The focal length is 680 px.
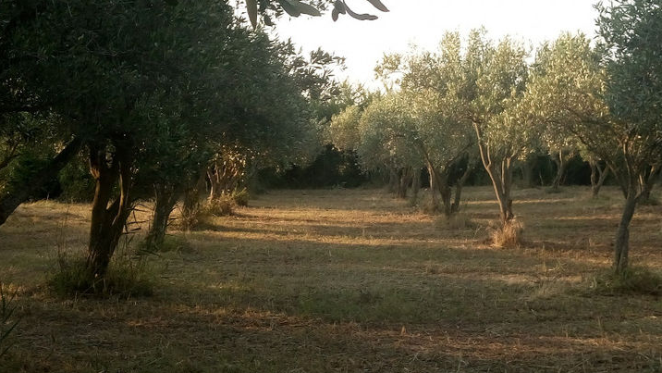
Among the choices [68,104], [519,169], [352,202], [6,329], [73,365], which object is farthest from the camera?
[519,169]

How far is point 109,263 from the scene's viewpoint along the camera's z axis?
9.86 meters

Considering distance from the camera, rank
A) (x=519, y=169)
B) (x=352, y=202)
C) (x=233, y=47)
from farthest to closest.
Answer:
(x=519, y=169)
(x=352, y=202)
(x=233, y=47)

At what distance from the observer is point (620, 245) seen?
12353mm

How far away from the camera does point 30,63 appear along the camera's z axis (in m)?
4.59

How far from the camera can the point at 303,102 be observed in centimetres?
1578

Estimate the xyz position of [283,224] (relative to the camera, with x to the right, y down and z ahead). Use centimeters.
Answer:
(-171, 136, 2446)

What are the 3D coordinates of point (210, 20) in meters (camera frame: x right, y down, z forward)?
(-1.19, -1.63, 6.67)

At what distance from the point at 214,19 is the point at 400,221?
20.0 metres

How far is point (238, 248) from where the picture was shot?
16575 mm

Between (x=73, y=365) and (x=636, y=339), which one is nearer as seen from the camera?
(x=73, y=365)

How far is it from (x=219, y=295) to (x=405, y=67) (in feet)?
43.5

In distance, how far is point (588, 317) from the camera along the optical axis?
9.04 m

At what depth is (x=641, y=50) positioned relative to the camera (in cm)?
833

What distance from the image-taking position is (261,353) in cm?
690

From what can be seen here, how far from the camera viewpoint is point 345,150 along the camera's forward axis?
5144 centimetres

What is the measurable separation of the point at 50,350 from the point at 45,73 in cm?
313

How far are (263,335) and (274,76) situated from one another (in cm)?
579

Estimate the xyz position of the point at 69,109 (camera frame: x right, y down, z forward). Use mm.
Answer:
(-1892, -556, 4880)

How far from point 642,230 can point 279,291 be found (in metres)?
15.0

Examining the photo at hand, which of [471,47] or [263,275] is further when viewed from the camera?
[471,47]

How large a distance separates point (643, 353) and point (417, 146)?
65.1 ft

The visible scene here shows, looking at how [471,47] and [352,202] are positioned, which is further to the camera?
[352,202]
